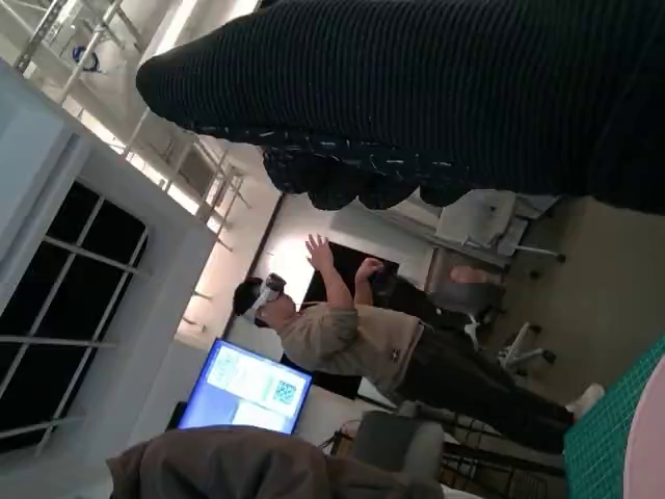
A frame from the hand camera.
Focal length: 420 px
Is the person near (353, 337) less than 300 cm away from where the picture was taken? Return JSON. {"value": true}
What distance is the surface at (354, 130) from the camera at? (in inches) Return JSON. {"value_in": 3.1}
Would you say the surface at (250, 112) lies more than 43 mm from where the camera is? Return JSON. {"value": true}
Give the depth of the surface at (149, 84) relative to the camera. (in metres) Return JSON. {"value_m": 0.092}
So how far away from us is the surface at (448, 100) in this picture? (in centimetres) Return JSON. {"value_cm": 6.8}
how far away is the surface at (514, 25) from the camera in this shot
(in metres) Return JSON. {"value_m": 0.062}
